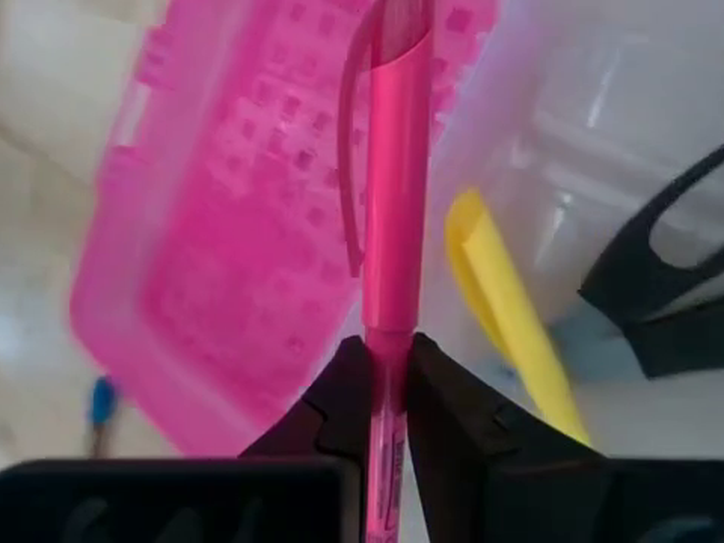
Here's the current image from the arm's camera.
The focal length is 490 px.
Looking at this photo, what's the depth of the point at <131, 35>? Roughly 23.8 cm.
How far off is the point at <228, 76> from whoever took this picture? Roughly 19.6 cm.
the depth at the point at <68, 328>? It's about 26.9 cm away.
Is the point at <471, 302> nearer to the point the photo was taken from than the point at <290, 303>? yes
